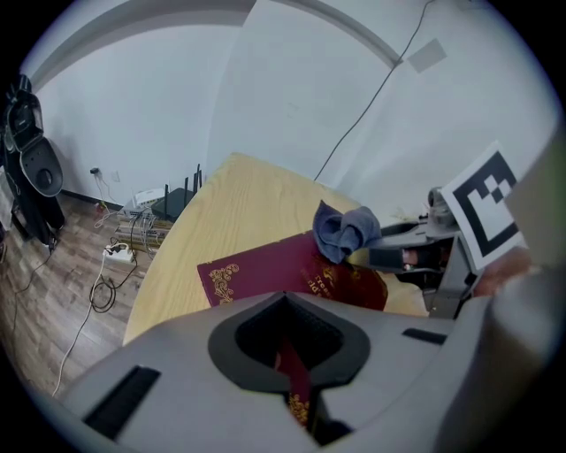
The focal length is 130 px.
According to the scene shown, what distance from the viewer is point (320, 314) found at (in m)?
0.067

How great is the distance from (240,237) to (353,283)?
0.553ft

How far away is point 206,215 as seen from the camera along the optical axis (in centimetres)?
19.1

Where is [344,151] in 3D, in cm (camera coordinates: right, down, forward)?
(30.2, -36.6, 57.0)

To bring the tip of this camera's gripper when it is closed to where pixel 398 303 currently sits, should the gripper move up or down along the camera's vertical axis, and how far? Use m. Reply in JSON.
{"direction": "down", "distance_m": 0.114}

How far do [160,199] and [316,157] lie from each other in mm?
838

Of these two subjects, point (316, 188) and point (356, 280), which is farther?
point (316, 188)

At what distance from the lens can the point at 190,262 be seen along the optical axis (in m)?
0.136

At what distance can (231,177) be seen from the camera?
0.956 feet

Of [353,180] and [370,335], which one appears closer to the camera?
[370,335]

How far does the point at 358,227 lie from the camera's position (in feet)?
0.353

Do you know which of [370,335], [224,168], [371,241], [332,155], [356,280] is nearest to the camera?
[370,335]

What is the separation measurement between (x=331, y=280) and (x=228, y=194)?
0.230 metres

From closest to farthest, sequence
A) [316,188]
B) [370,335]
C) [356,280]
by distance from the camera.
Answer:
[370,335] → [356,280] → [316,188]

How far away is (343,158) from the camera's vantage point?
1.942ft

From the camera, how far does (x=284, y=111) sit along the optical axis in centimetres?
45.5

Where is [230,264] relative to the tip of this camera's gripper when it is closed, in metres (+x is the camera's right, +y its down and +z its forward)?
(-0.054, -0.020, 0.000)

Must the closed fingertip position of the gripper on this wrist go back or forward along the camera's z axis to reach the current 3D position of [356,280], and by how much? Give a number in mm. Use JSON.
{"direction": "forward", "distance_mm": 50}

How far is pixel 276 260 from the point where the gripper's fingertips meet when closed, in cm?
3.4

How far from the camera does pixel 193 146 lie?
0.551 m

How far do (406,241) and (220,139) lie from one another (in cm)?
69.5

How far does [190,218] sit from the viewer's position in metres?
0.174

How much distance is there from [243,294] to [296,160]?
632mm

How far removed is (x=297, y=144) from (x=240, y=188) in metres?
0.427

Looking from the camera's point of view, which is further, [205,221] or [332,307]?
[205,221]

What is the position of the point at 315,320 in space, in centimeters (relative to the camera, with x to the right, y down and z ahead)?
(1.9, 5.4, 6.6)

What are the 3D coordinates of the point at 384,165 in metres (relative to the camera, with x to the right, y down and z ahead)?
(0.458, -0.274, 0.488)
